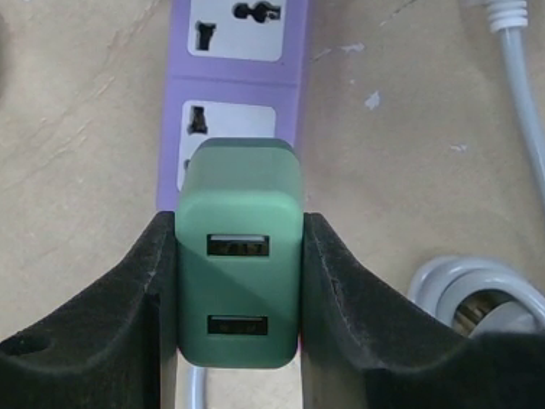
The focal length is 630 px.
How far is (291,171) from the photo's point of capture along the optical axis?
134mm

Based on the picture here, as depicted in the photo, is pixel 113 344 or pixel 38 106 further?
pixel 38 106

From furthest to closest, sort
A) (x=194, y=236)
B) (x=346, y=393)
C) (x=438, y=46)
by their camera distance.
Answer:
1. (x=438, y=46)
2. (x=194, y=236)
3. (x=346, y=393)

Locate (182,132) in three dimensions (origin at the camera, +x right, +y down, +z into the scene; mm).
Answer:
(-32, -26, 223)

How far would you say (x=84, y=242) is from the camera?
267mm

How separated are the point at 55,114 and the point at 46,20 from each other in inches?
1.55

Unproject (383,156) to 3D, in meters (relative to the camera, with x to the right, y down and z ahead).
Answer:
(0.043, -0.019, 0.246)

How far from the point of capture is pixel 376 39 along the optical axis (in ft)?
0.79

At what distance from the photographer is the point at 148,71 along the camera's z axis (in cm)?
25.3

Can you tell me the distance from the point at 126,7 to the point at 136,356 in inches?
8.06

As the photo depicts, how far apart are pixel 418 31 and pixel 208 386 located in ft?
0.55

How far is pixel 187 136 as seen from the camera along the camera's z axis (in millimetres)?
223

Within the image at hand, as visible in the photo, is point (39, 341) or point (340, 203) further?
point (340, 203)

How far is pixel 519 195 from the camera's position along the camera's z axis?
0.24 m

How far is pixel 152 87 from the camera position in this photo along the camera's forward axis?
0.25 m

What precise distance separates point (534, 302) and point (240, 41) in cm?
13.4

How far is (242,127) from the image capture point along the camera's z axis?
8.69 inches

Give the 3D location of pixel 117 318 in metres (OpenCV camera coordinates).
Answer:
(-0.021, 0.015, 0.085)

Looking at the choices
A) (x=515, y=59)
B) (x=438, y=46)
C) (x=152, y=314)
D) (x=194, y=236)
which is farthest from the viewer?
(x=438, y=46)

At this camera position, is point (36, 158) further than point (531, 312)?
Yes

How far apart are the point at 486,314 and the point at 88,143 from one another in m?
0.17

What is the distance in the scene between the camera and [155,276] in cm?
10.2

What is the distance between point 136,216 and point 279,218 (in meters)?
0.15
